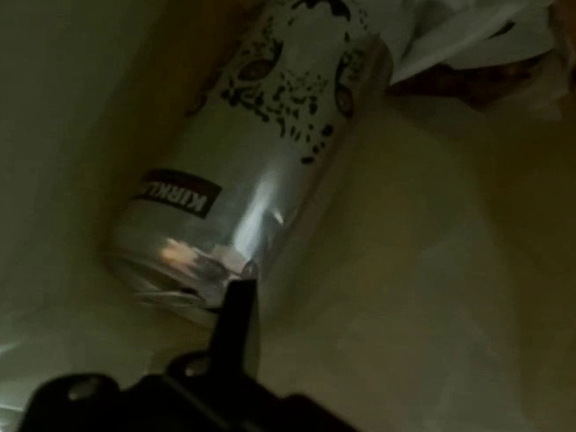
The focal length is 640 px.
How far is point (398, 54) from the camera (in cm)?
22.9
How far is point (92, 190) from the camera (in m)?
0.185
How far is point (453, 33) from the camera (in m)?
0.241
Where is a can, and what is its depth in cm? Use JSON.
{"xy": [210, 212], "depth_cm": 18.2}
